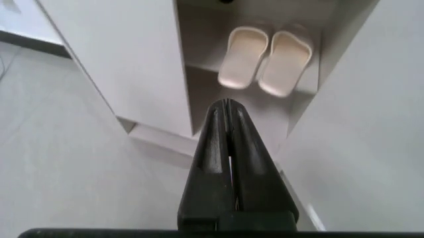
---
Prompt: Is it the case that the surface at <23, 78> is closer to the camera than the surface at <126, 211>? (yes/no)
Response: no

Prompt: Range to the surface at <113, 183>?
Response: approximately 29.9 in

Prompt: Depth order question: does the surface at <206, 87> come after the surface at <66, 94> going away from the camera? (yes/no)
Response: no

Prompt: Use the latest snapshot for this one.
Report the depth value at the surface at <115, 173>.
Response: approximately 30.6 in

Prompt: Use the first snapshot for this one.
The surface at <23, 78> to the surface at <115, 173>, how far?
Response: approximately 29.7 in

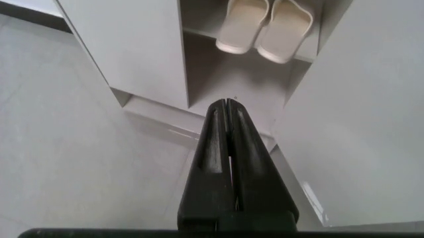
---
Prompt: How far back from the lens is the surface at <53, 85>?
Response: approximately 36.5 in

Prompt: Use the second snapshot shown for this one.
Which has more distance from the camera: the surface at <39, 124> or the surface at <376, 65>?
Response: the surface at <39, 124>

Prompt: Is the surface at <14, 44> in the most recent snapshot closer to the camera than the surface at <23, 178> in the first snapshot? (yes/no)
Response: no

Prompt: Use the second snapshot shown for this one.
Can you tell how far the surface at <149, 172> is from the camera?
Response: approximately 28.6 in

